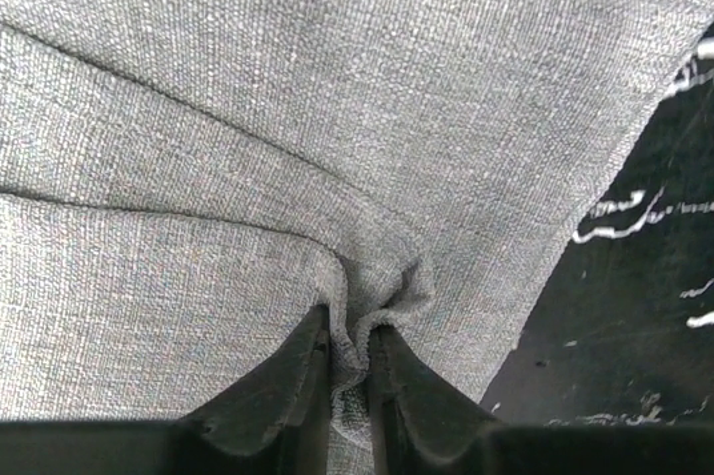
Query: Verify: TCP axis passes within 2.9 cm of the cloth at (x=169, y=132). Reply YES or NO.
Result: NO
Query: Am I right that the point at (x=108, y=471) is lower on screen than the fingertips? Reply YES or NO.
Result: YES.
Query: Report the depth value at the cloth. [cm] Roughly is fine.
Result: 12 cm or so.
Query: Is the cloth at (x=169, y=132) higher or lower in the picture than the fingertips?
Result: The cloth at (x=169, y=132) is higher in the picture.
